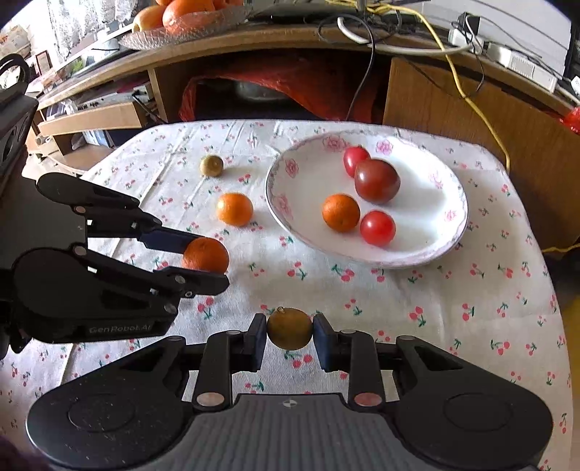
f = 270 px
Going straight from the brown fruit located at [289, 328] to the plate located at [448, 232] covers 14 cm.
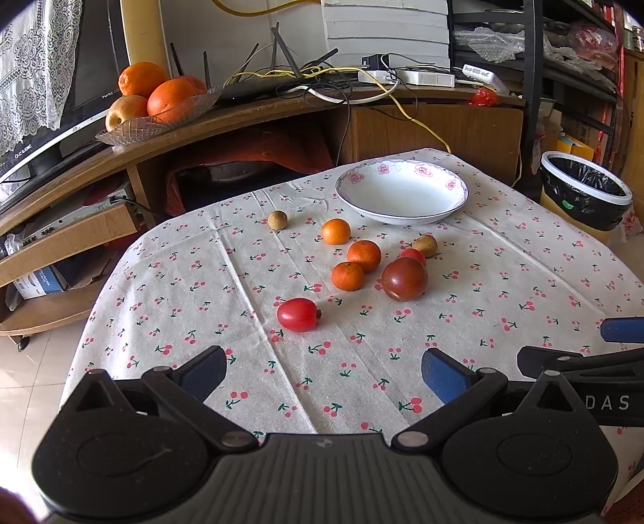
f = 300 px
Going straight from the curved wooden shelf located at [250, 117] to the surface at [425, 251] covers 33 cm.
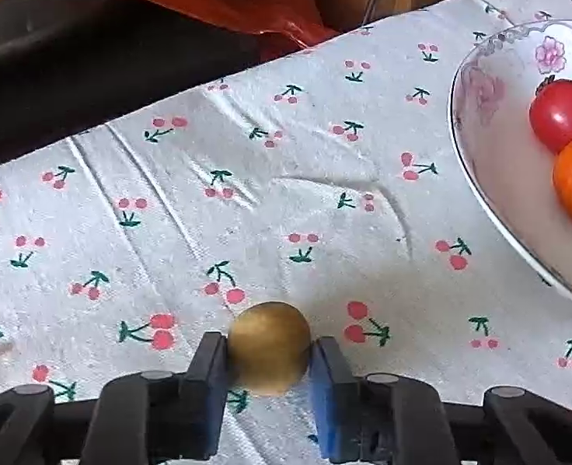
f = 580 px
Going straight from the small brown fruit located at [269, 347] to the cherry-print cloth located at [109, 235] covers 7 cm.
